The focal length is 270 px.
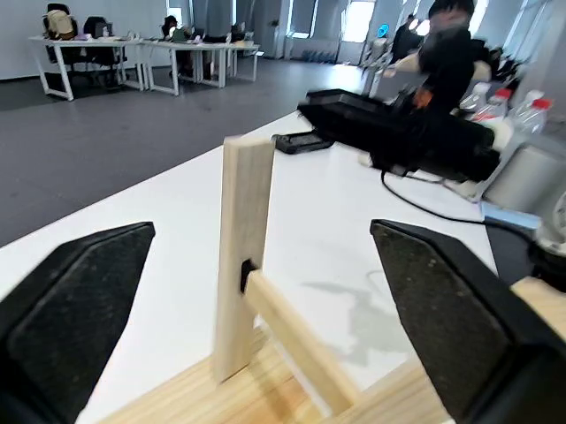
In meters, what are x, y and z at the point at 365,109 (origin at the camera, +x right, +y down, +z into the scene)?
(0.069, -0.089, 0.212)

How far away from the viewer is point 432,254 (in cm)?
7.1

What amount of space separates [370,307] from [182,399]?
0.238 metres

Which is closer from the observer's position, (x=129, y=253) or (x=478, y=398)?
(x=478, y=398)

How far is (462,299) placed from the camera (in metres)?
0.061

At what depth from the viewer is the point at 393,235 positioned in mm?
89

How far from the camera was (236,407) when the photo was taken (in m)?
0.226

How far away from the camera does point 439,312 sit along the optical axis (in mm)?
68

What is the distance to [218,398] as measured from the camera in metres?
0.231

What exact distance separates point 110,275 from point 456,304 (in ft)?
0.307

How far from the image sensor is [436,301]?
0.069 meters

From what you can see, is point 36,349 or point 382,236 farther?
point 382,236

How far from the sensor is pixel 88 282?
0.236 ft

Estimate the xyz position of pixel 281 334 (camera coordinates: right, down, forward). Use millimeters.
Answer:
(2, 76, 181)

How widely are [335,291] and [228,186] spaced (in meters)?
0.263

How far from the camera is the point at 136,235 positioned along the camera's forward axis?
9.4cm

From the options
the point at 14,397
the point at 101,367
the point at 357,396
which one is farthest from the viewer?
the point at 357,396

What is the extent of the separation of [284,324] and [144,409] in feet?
0.502

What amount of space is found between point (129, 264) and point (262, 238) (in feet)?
0.362

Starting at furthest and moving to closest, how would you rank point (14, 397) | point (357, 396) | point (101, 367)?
point (357, 396) > point (101, 367) > point (14, 397)

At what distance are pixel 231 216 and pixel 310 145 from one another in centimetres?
67.6

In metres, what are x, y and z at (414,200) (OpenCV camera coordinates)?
(0.304, -0.046, 0.600)
